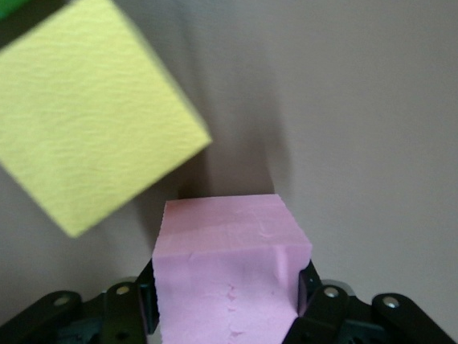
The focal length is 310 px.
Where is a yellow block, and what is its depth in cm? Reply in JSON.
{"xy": [86, 106], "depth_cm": 10.1}
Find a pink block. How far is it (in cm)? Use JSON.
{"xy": [230, 272], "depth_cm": 11.8}
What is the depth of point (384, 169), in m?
0.192
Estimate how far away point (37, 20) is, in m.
0.146
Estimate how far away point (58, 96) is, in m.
0.099
